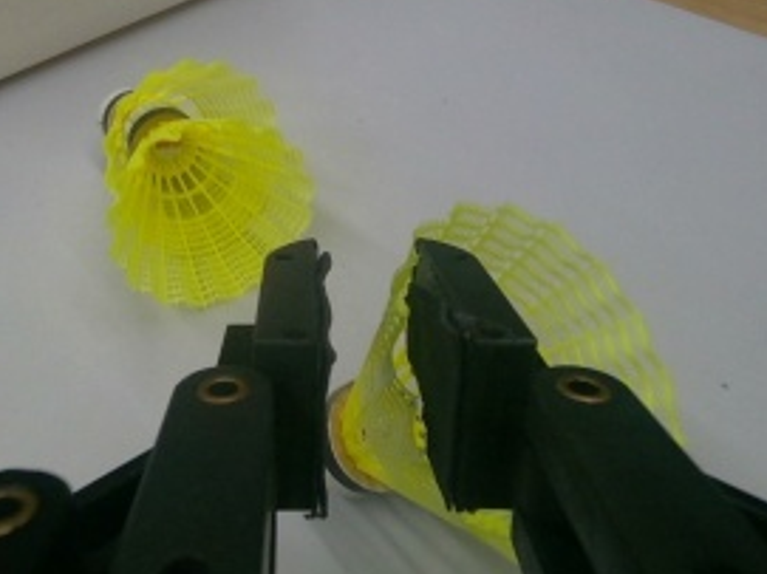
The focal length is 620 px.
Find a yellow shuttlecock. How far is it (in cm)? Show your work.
Location: (208, 179)
Opposite edges: (138, 88), (252, 283)
Apparent size = √((252 − 138)² + (283 − 88)²) = 226 px
True size ≈ 8.1 cm
Depth = focal length × true size / apparent size = 620 × 8.1 / 226 = 22.2 cm
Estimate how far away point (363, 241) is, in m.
0.216
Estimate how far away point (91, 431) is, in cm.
17.8
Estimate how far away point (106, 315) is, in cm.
20.6
